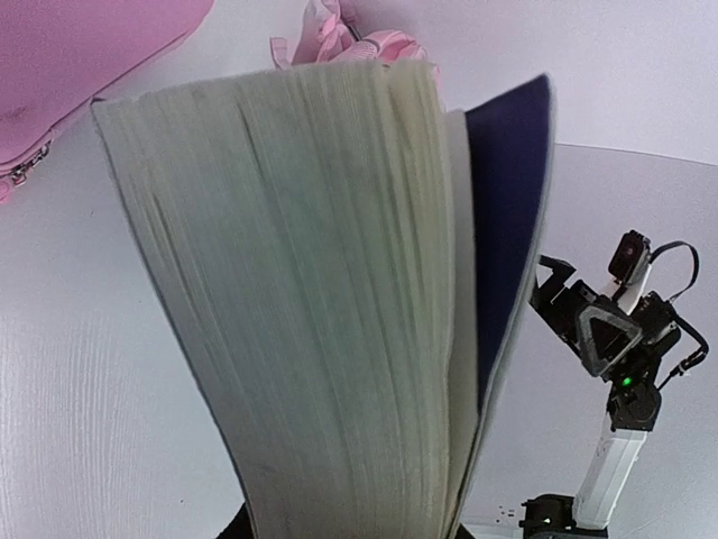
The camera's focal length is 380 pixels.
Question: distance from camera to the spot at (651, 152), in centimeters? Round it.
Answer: 65

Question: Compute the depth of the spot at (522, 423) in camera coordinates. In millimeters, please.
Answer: 659

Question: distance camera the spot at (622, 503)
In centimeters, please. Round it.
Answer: 53

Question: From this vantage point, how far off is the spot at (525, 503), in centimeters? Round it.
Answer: 47

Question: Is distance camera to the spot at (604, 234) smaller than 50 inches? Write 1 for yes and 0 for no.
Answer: 1

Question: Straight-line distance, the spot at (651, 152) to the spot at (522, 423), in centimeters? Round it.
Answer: 66

